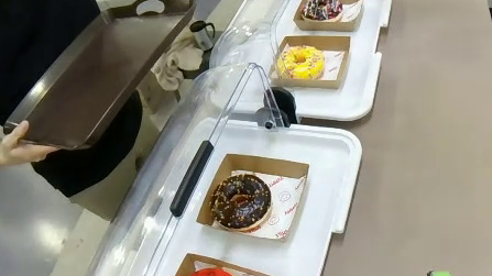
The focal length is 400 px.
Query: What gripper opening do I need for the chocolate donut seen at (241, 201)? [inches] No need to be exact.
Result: 4 in
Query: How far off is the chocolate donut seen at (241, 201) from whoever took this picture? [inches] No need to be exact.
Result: 23 in
